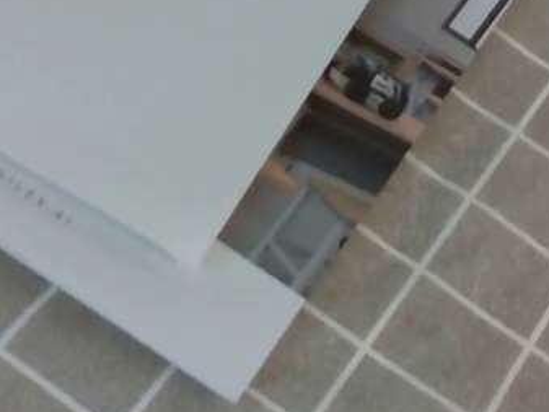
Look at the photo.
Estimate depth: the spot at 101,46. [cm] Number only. 36.2
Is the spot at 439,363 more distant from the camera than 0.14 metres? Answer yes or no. Yes
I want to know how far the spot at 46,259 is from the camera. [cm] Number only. 32.9
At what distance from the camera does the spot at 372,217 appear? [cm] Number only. 37.5
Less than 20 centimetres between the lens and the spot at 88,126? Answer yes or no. No
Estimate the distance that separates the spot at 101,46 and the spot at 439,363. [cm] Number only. 16.7
